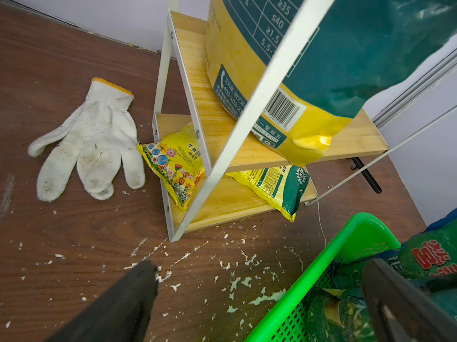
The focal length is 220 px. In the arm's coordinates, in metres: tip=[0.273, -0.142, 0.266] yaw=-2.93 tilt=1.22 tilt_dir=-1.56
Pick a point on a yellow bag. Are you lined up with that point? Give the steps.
Yellow bag: pixel (172, 156)
Spot straight below the gripper: (159, 319)
Offset right in the picture ≈ -0.040 m (as if seen from straight overhead; perspective puts the point's pixel right of the landing spot)
Offset up in the picture ≈ 0.175 m
Picture right, in the arm's axes = (cos(yaw), sin(yaw)) = (cos(-2.93), sin(-2.93)) = (-0.978, -0.210)
Picture up, in the arm's axes = (-sin(yaw), cos(yaw)) = (0.210, -0.978)
Move = offset right * picture right + offset up * picture up = -0.040 * (-0.978, -0.210) + 0.175 * (0.210, -0.978) = (0.076, -0.163) m
Target = tip + move = (0.273, -0.142) + (0.076, -0.163) = (0.349, -0.305) m
Length of the move = sqrt(0.076^2 + (-0.163)^2) = 0.180 m
Lined up (within 0.02 m)? 0.180 >= 0.02, so no
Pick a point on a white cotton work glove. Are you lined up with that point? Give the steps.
White cotton work glove: pixel (97, 131)
Spot straight below the gripper: (159, 319)
Offset right in the picture ≈ -0.153 m
Offset up in the picture ≈ 0.213 m
Picture right, in the arm's axes = (cos(yaw), sin(yaw)) = (cos(-2.93), sin(-2.93)) = (-0.978, -0.210)
Picture up, in the arm's axes = (-sin(yaw), cos(yaw)) = (0.210, -0.978)
Move = offset right * picture right + offset up * picture up = -0.153 * (-0.978, -0.210) + 0.213 * (0.210, -0.978) = (0.194, -0.176) m
Target = tip + move = (0.273, -0.142) + (0.194, -0.176) = (0.467, -0.318) m
Length of the move = sqrt(0.194^2 + (-0.176)^2) = 0.262 m
Lined up (within 0.02 m)? 0.262 >= 0.02, so no
